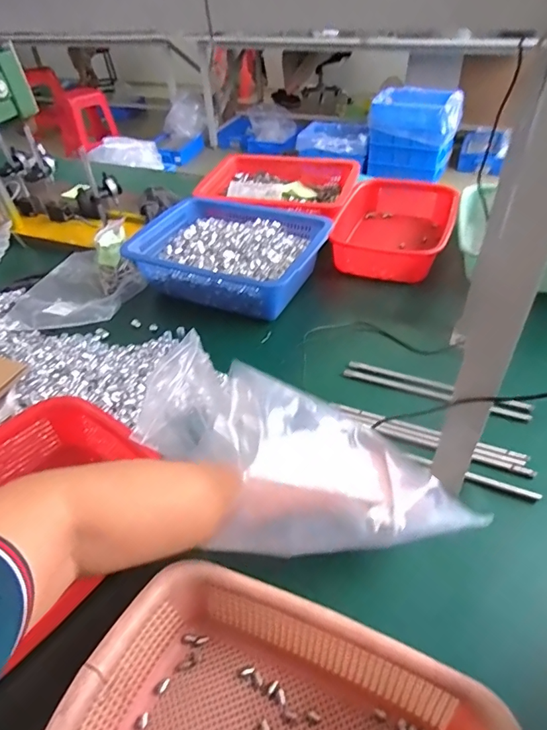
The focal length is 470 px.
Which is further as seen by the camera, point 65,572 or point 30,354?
point 30,354

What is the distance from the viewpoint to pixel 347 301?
81.2 centimetres

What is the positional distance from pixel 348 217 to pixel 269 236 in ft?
0.663

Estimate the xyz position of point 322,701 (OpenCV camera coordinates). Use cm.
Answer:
(3.9, 27.3, 38.2)

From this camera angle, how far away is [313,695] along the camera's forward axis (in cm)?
38.5

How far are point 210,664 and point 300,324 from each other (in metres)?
0.485

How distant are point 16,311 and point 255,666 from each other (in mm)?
670

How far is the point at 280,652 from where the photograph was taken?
0.405 metres

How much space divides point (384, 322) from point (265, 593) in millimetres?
498

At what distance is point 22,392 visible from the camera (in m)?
0.642

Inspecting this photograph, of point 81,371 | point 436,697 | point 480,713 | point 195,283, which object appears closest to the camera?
point 480,713

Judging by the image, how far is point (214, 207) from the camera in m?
0.923

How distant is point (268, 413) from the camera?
41.0 cm

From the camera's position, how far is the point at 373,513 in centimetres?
39.9

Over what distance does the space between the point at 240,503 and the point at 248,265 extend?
475 mm

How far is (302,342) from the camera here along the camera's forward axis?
2.317 feet

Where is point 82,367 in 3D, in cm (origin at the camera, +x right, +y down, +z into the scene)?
(-27.7, 0.4, 68.5)

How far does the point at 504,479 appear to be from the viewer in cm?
52.9

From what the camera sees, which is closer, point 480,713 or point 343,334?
point 480,713

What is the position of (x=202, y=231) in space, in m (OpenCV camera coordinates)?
(-0.129, -0.243, 0.861)

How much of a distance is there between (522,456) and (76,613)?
0.500m

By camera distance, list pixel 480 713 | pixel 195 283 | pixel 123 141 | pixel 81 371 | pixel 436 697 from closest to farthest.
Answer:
pixel 480 713 < pixel 436 697 < pixel 81 371 < pixel 195 283 < pixel 123 141
